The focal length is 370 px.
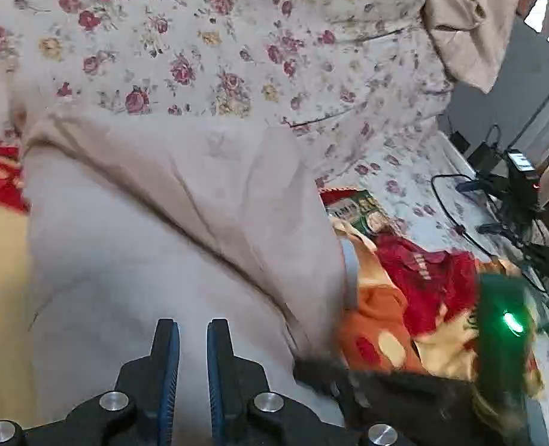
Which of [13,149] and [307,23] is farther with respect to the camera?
[307,23]

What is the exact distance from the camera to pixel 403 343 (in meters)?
0.36

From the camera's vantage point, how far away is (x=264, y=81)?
430 millimetres

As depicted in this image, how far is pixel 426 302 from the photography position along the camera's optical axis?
413 millimetres

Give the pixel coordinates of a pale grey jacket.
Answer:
[136,241]

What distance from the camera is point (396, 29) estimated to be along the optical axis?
1.843 ft

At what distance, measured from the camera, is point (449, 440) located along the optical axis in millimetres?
130

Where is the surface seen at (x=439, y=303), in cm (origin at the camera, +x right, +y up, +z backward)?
(20.3, -9.2, -40.8)

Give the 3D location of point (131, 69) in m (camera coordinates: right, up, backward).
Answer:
(-0.135, 0.154, -0.322)

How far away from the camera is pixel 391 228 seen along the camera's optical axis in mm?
488

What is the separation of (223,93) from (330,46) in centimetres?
21.3

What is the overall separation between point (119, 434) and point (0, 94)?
1.048 ft

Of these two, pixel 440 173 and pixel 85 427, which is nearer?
pixel 85 427

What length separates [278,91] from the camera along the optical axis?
17.51 inches

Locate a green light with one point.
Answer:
[516,322]

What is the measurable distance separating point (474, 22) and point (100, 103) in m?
0.75

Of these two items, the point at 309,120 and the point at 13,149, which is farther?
the point at 309,120

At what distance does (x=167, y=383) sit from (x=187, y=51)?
14.20 inches

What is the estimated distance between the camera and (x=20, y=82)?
0.835 feet
